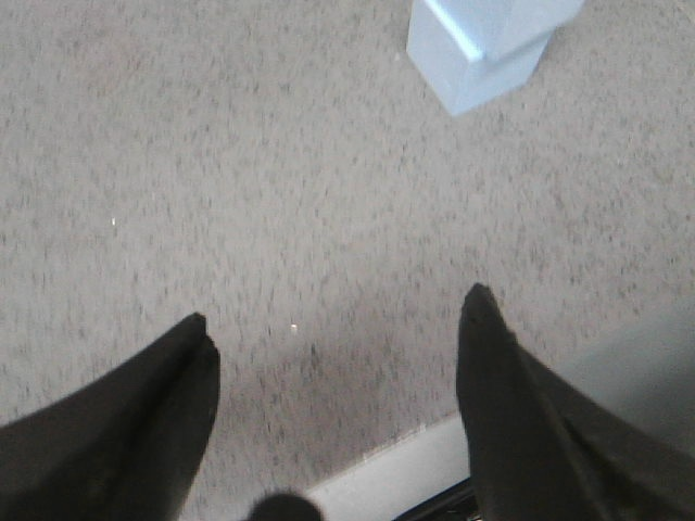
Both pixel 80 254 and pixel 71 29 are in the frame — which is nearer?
pixel 80 254

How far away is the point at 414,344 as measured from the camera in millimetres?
296

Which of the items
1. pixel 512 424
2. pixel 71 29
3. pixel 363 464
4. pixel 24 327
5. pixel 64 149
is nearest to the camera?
pixel 512 424

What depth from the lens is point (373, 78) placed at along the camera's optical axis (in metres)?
0.36

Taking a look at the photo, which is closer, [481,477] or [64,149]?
[481,477]

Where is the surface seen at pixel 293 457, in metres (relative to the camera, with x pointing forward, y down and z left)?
(0.274, 0.113, 0.028)

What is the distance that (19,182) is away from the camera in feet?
1.09

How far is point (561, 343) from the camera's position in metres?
0.30

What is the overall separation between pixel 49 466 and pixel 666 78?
411 millimetres

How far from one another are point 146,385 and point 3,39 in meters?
0.39

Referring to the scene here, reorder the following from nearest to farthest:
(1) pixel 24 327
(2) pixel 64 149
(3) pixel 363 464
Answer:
(3) pixel 363 464 → (1) pixel 24 327 → (2) pixel 64 149

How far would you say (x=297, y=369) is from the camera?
291mm

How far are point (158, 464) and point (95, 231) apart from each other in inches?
10.46

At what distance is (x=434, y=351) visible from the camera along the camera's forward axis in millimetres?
295

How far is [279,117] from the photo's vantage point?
350mm

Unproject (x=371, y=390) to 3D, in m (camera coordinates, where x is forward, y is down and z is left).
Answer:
(0.287, 0.083, -0.013)

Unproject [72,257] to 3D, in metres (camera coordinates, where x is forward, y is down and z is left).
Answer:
(0.314, 0.013, 0.161)

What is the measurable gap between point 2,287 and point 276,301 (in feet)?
0.51

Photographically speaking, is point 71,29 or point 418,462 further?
point 71,29

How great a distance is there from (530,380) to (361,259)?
228 mm

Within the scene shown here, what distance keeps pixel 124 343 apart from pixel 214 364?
0.21 metres

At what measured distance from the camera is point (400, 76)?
1.187 feet

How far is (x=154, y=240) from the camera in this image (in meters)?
0.32
